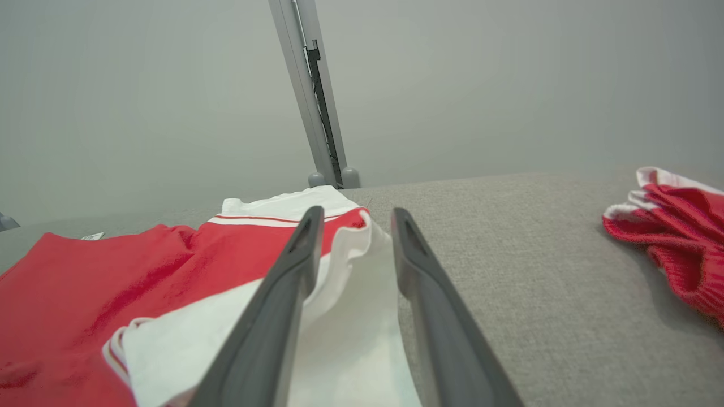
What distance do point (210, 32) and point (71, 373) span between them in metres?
0.53

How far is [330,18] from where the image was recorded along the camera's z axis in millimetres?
475

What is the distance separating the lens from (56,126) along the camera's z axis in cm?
59.6

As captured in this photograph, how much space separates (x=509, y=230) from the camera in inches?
8.76

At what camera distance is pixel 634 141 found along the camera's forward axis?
535 mm

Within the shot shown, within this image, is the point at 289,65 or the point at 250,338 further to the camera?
the point at 289,65

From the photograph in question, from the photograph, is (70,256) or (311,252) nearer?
(311,252)

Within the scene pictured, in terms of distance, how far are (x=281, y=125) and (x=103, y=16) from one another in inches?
14.30

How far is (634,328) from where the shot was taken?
14.4cm

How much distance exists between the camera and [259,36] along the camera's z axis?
49.1cm

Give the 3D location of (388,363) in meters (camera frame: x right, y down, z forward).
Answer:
(0.015, 0.090, 0.150)

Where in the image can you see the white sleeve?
(350,316)

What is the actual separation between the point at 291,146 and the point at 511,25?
1.512 ft

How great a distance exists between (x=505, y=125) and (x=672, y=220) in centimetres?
42.7

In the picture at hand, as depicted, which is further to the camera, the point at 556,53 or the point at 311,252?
the point at 556,53

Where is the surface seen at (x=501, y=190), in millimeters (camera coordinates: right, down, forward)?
(141, -8, 278)

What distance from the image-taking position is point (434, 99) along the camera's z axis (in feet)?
1.75

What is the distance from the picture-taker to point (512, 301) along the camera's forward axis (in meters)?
0.17
